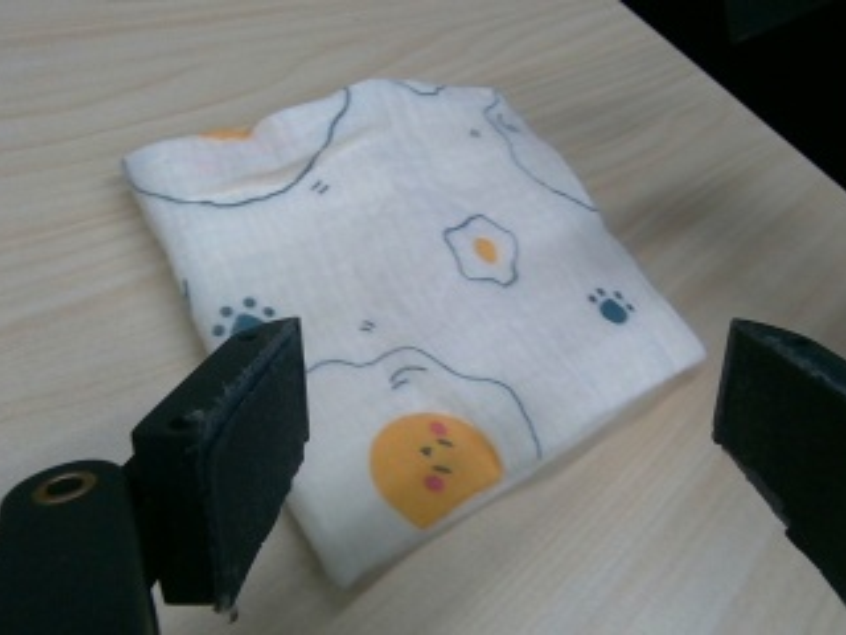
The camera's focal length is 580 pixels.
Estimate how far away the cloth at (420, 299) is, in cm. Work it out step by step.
Physical size ≈ 14.1 cm
Opposite edges: (304, 103), (524, 476)
Size in pixels = √((524 − 304)² + (476 − 103)²) = 433 px
Depth = focal length × physical size ÷ size in pixels = 580 × 14.1 ÷ 433 = 18.9 cm
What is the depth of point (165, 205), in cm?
16.7
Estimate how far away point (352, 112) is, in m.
0.20
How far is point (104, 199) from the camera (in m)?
0.18
